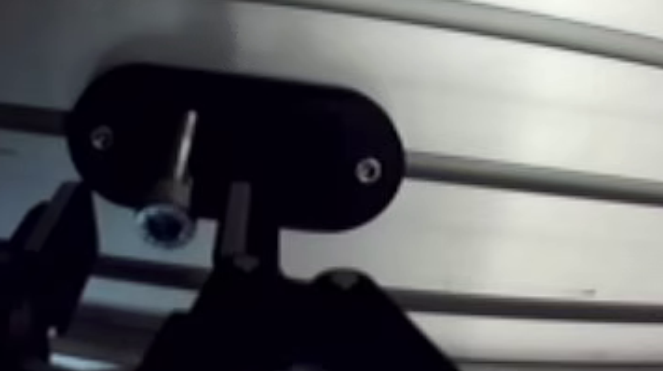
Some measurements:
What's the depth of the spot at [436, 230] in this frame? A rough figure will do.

The spot at [436, 230] lies at roughly 24cm from the camera.

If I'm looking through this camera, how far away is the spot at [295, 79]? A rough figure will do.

The camera is separated from the spot at [295, 79] by 22cm.

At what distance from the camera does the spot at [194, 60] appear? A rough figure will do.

The spot at [194, 60] lies at roughly 21cm from the camera.

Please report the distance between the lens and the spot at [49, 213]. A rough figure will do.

In camera coordinates, the spot at [49, 213] has a depth of 15cm.

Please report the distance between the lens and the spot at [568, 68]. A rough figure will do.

From where the picture was taken, the spot at [568, 68] is about 22cm away.

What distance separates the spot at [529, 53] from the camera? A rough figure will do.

Along the camera's viewing axis, the spot at [529, 53] is 22cm out.

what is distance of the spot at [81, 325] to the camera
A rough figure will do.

The range from the camera to the spot at [81, 325] is 24cm.

